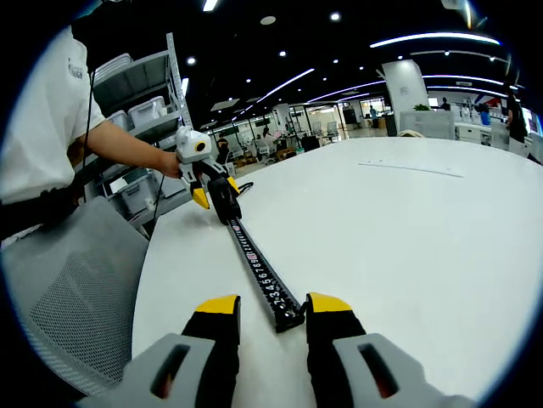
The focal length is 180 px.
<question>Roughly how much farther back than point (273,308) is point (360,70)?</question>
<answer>3787 mm</answer>
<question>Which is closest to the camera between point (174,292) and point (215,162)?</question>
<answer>point (174,292)</answer>
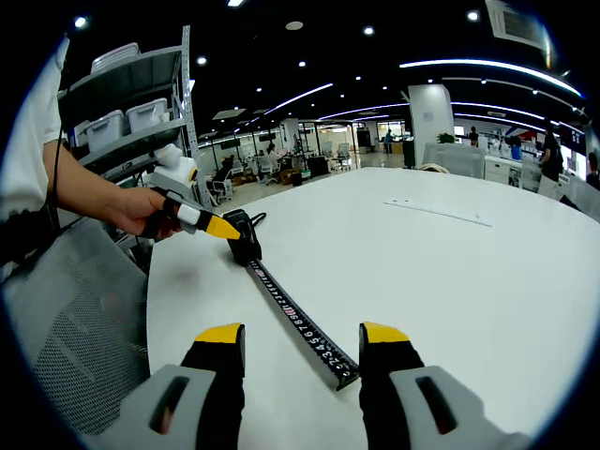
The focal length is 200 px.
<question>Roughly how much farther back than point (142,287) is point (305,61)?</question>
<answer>2195 mm</answer>
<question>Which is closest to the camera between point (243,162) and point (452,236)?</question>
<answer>point (452,236)</answer>
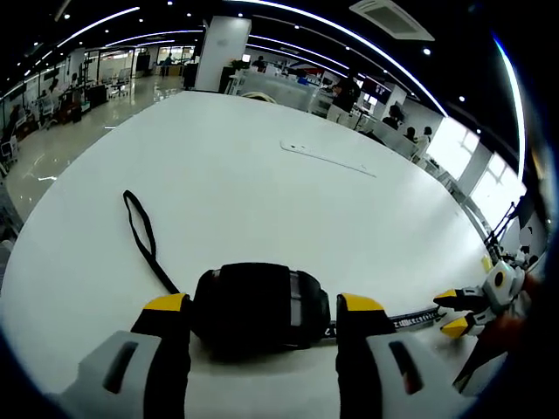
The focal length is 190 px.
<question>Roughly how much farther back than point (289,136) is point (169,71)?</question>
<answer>2996 mm</answer>
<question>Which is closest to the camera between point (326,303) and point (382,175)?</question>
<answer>point (326,303)</answer>
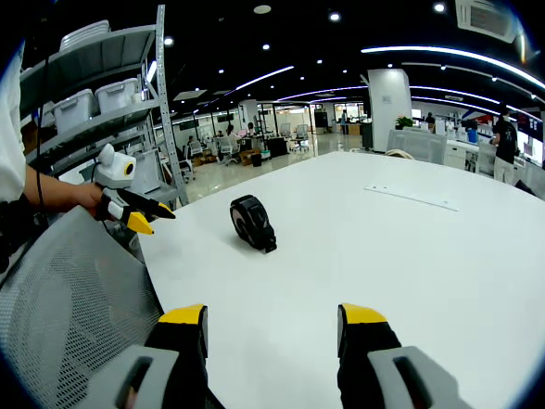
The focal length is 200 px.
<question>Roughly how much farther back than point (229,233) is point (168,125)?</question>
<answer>479 mm</answer>
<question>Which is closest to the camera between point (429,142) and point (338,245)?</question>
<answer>point (338,245)</answer>
